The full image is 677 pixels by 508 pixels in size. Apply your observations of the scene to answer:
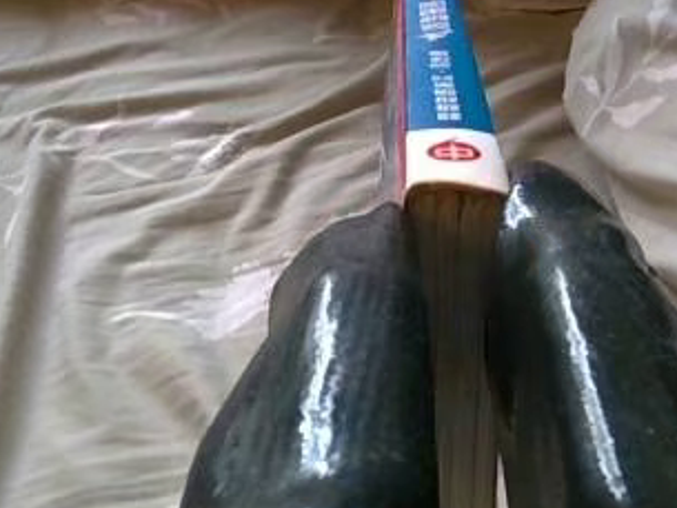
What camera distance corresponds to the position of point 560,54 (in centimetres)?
67.1

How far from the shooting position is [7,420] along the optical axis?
1.770ft

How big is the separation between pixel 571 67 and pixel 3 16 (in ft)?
1.84

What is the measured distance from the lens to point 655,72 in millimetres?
512

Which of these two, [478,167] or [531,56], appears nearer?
[478,167]

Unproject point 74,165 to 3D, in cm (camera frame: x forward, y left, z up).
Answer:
(69.6, 20.1, 6.8)

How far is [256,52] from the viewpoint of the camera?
2.465ft

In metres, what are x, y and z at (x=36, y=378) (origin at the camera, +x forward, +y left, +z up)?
(0.558, 0.183, -0.075)

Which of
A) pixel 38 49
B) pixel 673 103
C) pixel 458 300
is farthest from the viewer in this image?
pixel 38 49

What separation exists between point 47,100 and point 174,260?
24.0 cm

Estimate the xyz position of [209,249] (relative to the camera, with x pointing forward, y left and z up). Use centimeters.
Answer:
(61.1, 8.7, 0.3)

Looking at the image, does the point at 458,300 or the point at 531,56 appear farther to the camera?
the point at 531,56

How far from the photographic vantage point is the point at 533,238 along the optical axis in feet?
0.26

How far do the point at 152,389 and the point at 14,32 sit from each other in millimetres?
465

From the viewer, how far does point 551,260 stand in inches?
2.93

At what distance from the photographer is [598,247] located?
75 millimetres

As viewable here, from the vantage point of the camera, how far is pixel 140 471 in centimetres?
49.4

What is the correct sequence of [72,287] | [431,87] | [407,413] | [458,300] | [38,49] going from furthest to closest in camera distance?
[38,49] > [72,287] > [431,87] > [458,300] > [407,413]

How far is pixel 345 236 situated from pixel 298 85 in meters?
0.65

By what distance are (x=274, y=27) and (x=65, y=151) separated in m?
0.20

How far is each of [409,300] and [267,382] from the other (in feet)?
0.04

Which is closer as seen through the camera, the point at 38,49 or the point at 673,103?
the point at 673,103

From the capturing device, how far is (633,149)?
503 mm
